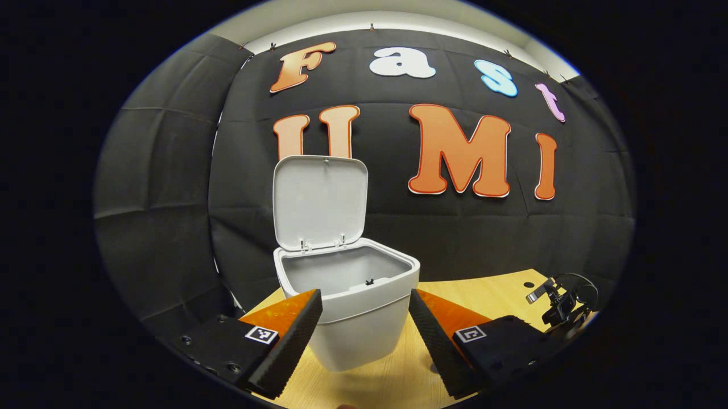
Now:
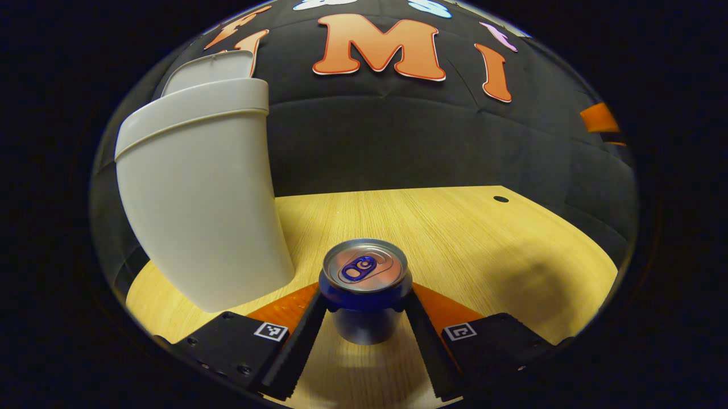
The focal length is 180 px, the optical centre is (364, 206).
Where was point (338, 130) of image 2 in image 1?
[421, 241]
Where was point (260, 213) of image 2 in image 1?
[399, 328]
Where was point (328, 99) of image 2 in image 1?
[418, 215]
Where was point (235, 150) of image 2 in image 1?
[402, 307]
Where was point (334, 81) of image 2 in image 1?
[425, 200]
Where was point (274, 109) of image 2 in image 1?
[370, 215]
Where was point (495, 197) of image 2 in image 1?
[524, 284]
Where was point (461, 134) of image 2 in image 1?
[509, 238]
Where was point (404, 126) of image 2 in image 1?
[470, 238]
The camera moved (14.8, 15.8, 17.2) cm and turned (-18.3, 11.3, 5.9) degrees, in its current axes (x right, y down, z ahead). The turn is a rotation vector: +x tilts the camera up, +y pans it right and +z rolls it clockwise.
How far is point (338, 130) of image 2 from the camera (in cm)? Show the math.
Match in image 1: (421, 241)
Lens distortion: too large to triangulate
Estimated depth ≈ 44.5 cm
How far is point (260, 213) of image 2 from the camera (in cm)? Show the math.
Match in image 1: (399, 328)
Lens distortion: too large to triangulate
Estimated depth ≈ 18.1 cm
